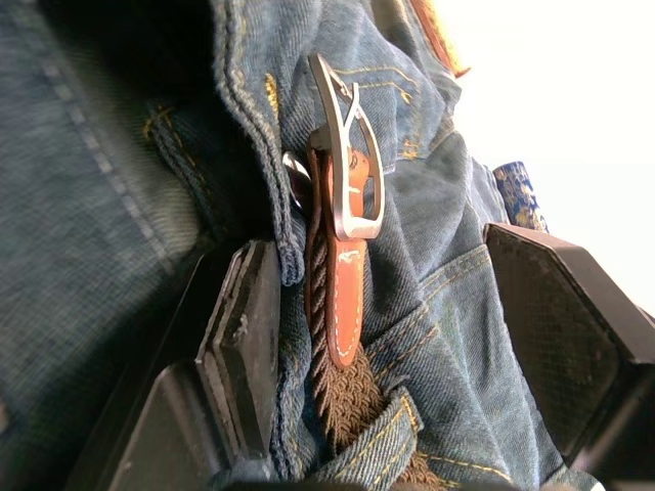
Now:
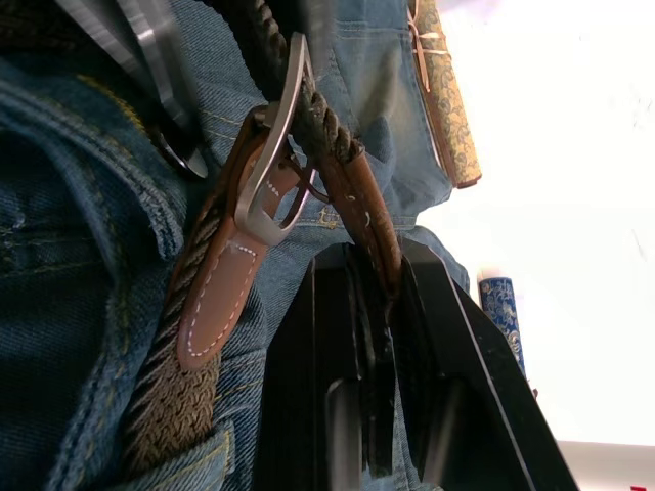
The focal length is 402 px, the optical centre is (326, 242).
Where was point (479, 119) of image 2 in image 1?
[455, 0]
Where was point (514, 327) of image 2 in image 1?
[536, 205]
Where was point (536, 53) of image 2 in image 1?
out of view
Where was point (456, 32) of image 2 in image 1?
out of view
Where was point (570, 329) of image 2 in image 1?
[585, 194]
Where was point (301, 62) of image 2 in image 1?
moved
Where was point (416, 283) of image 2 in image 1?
on the gripper
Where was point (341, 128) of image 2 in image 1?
moved
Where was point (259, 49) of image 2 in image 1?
moved
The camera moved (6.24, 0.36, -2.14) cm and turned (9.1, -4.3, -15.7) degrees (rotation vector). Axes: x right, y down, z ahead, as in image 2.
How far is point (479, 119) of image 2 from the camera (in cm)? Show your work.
Same point in image 1: (455, 0)
Lens distortion: small
Corrected for the turn = (455, 0) rotated by (-9.1, 4.3, 15.7) degrees = (529, 118)
Parallax in x = 529 - 479 = 50 px
Pixels from centre = 529 - 326 = 203 px
Depth = (focal length × move right - pixels from centre × move ahead) / parallax = (402 × 6.24 - 203 × (-2.14)) / 50 = (2508.48 - (-434.42)) / 50 = 2942.9 / 50 = 58.9 cm
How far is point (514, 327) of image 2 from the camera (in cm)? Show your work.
Same point in image 1: (536, 205)
Lens distortion: small
Corrected for the turn = (536, 205) rotated by (-9.1, 4.3, 15.7) degrees = (571, 334)
Parallax in x = 571 - 514 = 57 px
Pixels from centre = 571 - 326 = 245 px
Depth = (focal length × move right - pixels from centre × move ahead) / parallax = (402 × 6.24 - 245 × (-2.14)) / 57 = (2508.48 - (-524.3)) / 57 = 3032.78 / 57 = 53.2 cm
